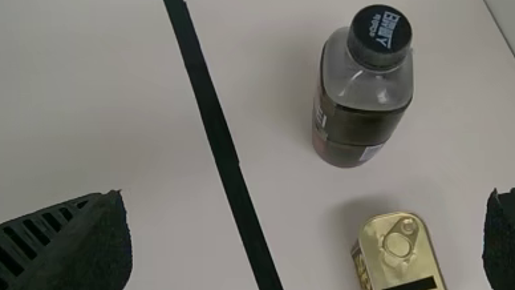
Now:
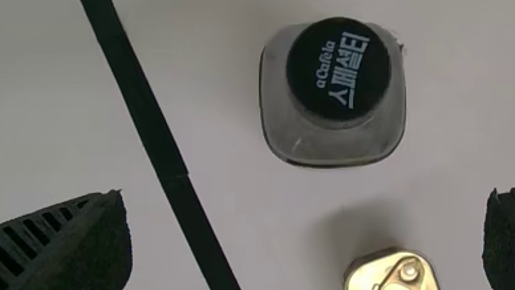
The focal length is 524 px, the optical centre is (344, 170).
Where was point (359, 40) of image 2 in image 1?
[394, 16]
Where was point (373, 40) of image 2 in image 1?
[402, 17]
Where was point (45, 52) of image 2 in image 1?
[146, 70]
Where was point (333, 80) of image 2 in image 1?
[379, 33]
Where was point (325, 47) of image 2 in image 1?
[375, 17]
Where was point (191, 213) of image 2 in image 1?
[238, 190]
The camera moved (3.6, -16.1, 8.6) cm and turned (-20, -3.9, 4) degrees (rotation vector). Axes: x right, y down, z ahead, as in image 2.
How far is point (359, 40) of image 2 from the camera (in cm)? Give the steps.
Same point in image 1: (394, 16)
Lens distortion: small
Without the rotation = (394, 16) rotated by (20, 3.9, -4) degrees = (424, -224)
Parallax in y = -224 − 40 = -264 px
Pixels from centre = -224 − 170 = -394 px
Depth = (focal length × move down − pixels from centre × move ahead) / parallax = (524 × (-16.1) − (-394) × 8.6) / (-264) = (-8436.4 − (-3388.4)) / (-264) = -5048 / (-264) = 19.1 cm
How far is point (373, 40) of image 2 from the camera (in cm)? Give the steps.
Same point in image 1: (402, 17)
Lens distortion: small
Without the rotation = (402, 17) rotated by (20, 3.9, -4) degrees = (433, -224)
Parallax in y = -224 − 40 = -264 px
Pixels from centre = -224 − 170 = -394 px
Depth = (focal length × move down − pixels from centre × move ahead) / parallax = (524 × (-16.1) − (-394) × 8.6) / (-264) = (-8436.4 − (-3388.4)) / (-264) = -5048 / (-264) = 19.1 cm
